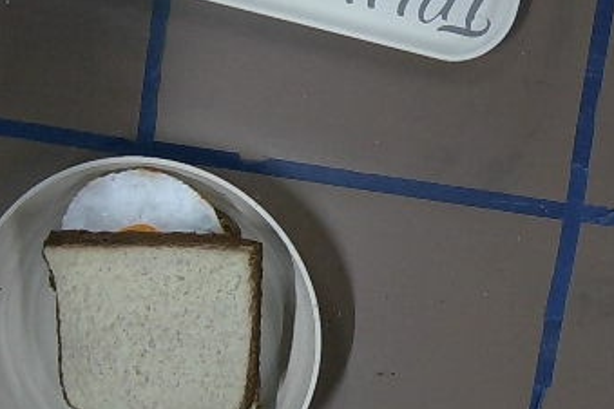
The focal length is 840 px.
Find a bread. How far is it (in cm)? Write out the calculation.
Pixel: (160, 310)
Edges: (60, 351), (258, 351)
Span in the image = 258 - 60 = 198 px
True span ≈ 10.7 cm
Depth = focal length × true span / span in the image = 840 × 10.7 / 198 = 45.4 cm
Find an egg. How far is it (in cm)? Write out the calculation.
Pixel: (151, 201)
Edges: (73, 199), (205, 201)
Span in the image = √((205 - 73)² + (201 - 199)²) = 132 px
True span ≈ 7.3 cm
Depth = focal length × true span / span in the image = 840 × 7.3 / 132 = 46.5 cm
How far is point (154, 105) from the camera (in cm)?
48.1
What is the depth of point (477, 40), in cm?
46.5
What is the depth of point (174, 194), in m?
0.46
